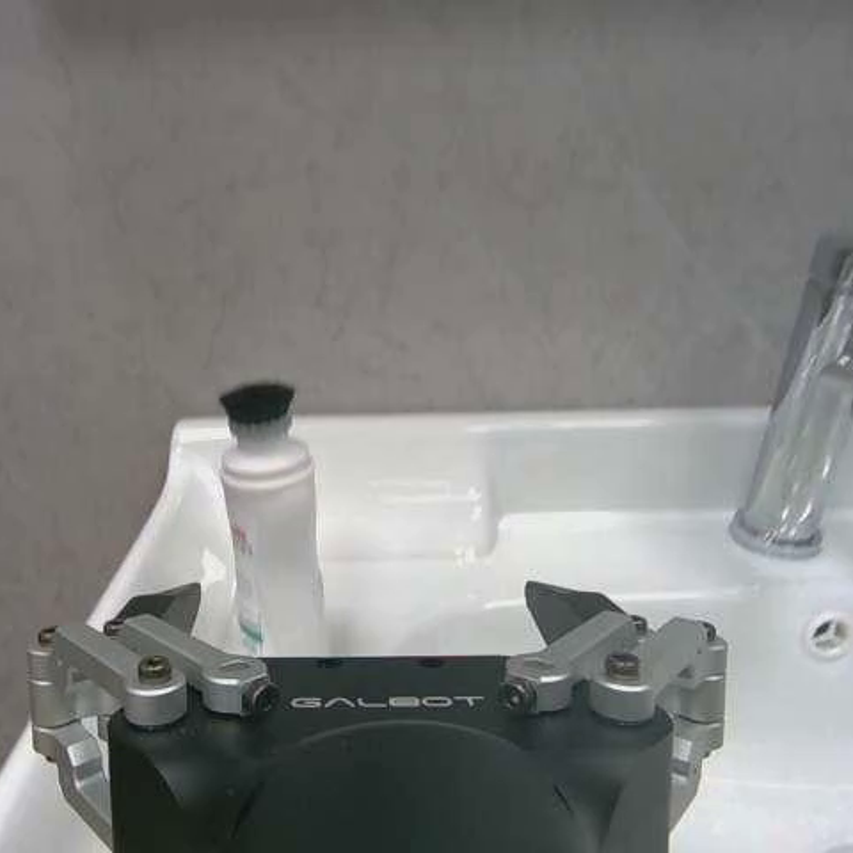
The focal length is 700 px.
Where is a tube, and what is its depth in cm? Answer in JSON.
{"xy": [271, 532], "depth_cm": 28.3}
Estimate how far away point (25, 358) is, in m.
0.477
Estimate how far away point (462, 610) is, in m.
0.378
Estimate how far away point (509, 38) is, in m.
0.402
